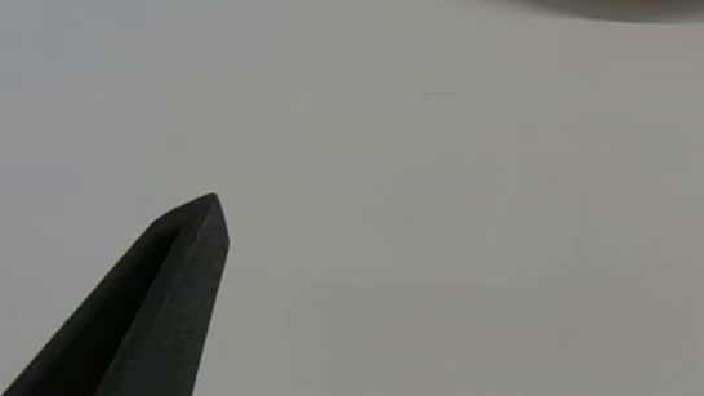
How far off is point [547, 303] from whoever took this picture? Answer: 23.7 centimetres
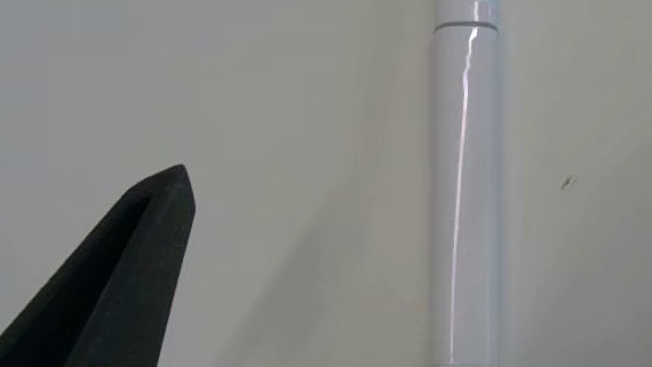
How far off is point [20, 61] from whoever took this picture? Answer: 21.2 centimetres
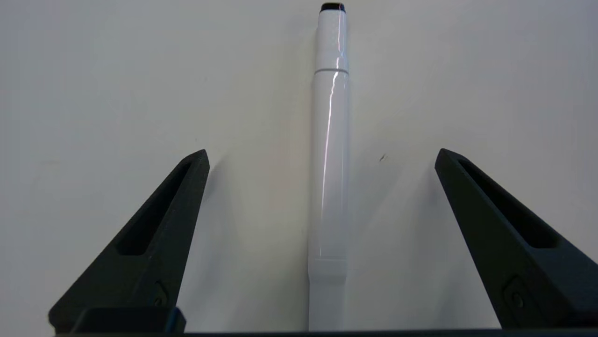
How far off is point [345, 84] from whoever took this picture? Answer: 13.7 centimetres
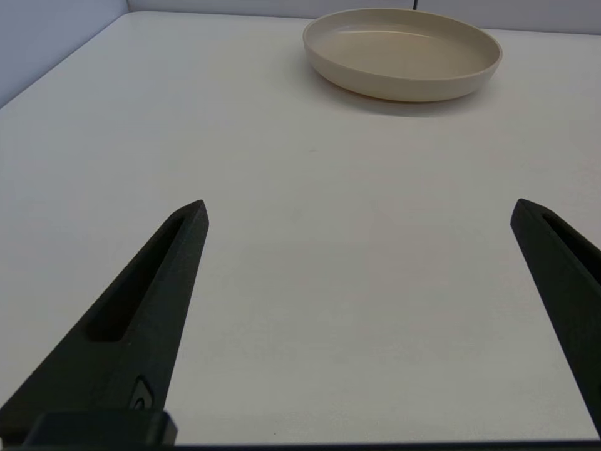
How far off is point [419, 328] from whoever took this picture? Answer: 20.2 centimetres
